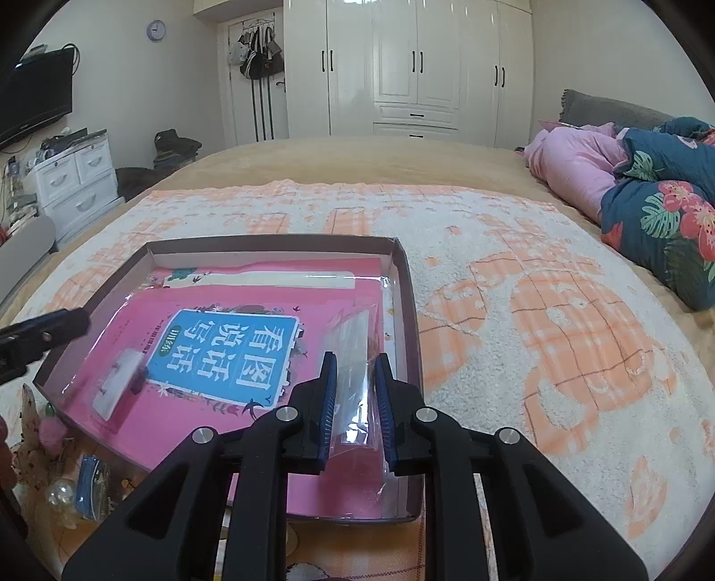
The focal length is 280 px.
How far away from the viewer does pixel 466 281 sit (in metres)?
0.249

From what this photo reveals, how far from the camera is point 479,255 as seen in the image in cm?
28.6

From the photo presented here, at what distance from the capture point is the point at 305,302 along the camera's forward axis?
234 millimetres

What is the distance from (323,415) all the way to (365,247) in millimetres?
198

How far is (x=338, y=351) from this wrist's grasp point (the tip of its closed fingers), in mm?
14

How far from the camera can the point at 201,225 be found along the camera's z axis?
37.7 centimetres

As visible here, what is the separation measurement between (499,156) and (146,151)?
2.484 metres

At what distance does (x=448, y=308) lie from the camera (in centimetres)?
22.3

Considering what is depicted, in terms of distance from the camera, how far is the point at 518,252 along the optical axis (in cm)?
29.5

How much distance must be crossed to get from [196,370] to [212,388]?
0.022 m

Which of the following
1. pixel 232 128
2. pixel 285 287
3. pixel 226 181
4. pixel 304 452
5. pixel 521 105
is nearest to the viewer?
pixel 304 452

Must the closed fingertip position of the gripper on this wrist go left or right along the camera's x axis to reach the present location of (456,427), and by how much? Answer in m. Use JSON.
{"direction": "right", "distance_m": 0.027}

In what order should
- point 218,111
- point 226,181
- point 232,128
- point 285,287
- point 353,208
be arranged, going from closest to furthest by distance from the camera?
1. point 285,287
2. point 353,208
3. point 226,181
4. point 218,111
5. point 232,128

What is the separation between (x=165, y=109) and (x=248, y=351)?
105.52 inches

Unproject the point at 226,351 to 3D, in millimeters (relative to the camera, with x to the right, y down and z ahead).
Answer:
(-96, 42, 186)

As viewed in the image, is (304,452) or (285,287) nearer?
(304,452)

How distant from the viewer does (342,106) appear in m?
2.053

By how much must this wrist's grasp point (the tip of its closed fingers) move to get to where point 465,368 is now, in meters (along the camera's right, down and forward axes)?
(0.076, 0.015, 0.046)

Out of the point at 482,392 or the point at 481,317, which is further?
the point at 481,317

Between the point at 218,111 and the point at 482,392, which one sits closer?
the point at 482,392

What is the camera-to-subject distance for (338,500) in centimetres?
10.4

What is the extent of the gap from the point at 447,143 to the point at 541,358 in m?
1.372

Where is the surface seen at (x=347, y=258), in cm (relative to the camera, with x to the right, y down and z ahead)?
(-0.7, -3.4, 26.2)

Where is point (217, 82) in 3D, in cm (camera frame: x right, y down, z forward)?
(-160.2, -246.9, 218.9)

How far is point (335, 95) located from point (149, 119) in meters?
1.650

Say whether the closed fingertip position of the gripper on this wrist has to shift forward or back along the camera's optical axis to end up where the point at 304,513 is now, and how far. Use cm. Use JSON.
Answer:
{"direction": "back", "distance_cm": 2.9}

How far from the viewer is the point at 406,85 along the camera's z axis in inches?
74.07
